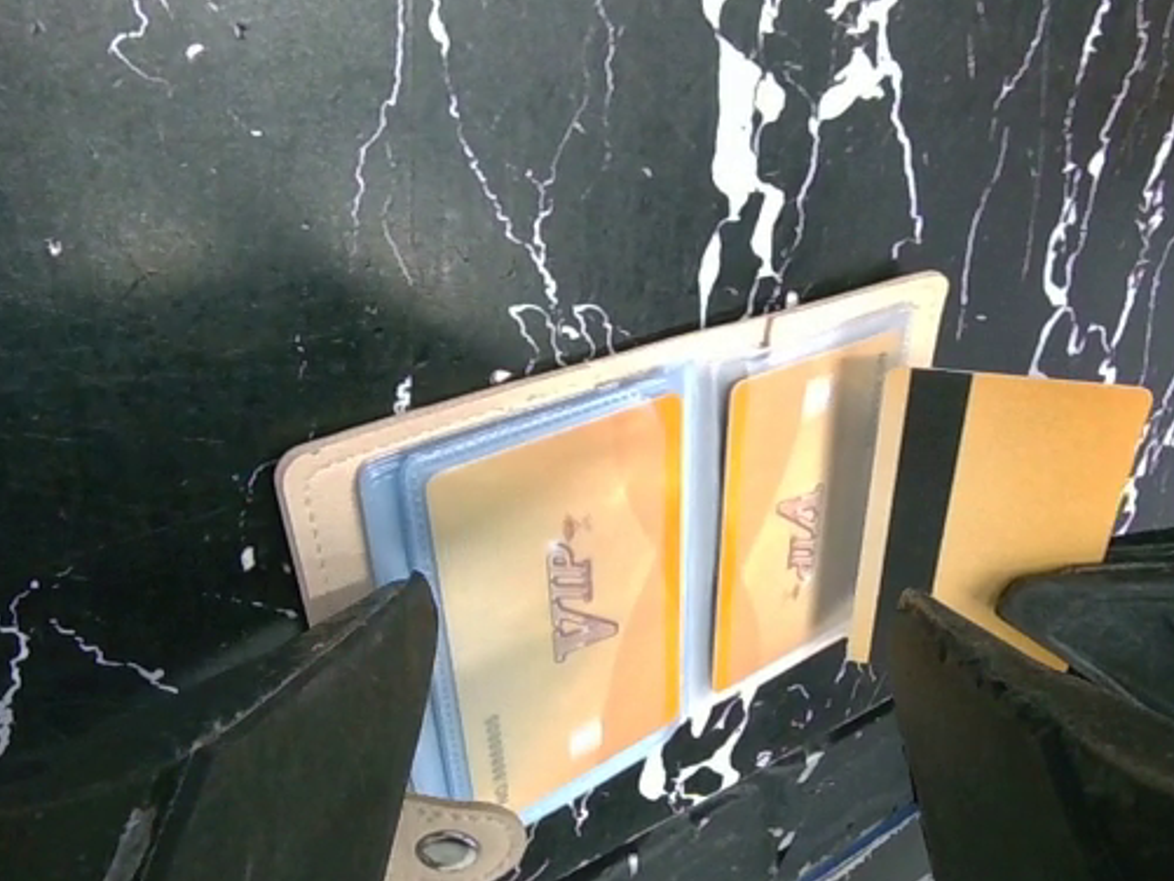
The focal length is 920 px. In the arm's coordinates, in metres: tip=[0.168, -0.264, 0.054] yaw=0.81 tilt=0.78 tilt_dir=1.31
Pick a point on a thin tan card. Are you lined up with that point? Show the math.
Thin tan card: pixel (556, 530)
Where the gripper would land if lowered vertically: (553, 530)
Error right in the image ≈ 0.001 m
Error up in the image ≈ -0.001 m
Image right, in the arm's axes = (cos(yaw), sin(yaw)) = (cos(0.81), sin(0.81)) = (0.689, 0.724)
Image up, in the arm's axes = (-sin(yaw), cos(yaw)) = (-0.724, 0.689)
Move = error right × image right + error up × image up = 0.001 × (0.689, 0.724) + (-0.001) × (-0.724, 0.689) = (0.001, 0.000) m
New position = tip + move = (0.168, -0.264) + (0.001, 0.000) = (0.169, -0.264) m
Distance to move = √(0.001² + 0.000²) = 0.001 m
Lined up (within 0.02 m)? 0.001 < 0.02, so yes
